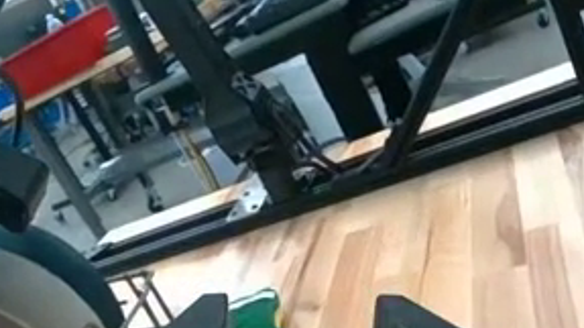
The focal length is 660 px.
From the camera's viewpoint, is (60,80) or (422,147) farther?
(60,80)

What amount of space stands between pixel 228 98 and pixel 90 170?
10.675 feet

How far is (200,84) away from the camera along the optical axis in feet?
2.39

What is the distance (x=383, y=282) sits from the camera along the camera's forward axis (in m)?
0.58

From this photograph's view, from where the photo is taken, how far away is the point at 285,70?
126.3cm

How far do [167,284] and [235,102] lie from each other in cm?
23.9

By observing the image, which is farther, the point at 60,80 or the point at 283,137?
the point at 60,80

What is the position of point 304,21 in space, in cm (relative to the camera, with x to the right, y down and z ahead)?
(1.8, -25.2, 120.2)

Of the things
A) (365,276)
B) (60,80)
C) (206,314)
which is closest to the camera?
(206,314)

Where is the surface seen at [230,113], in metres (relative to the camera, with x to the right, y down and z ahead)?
(-0.070, -0.056, 0.744)

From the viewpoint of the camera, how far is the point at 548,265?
50.3 centimetres

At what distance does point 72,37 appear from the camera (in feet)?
9.36

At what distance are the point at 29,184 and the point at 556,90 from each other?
0.53m

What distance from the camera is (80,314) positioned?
18.13 inches

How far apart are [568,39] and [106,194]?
3512mm

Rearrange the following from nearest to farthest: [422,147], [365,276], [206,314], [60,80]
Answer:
[206,314]
[365,276]
[422,147]
[60,80]

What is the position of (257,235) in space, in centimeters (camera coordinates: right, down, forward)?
(-4.4, 8.8, 80.4)

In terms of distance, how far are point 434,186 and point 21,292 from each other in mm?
427

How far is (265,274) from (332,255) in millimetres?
78

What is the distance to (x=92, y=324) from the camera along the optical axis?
45.9 centimetres

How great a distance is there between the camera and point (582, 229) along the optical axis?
0.52 m

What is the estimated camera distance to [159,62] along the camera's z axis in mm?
1345
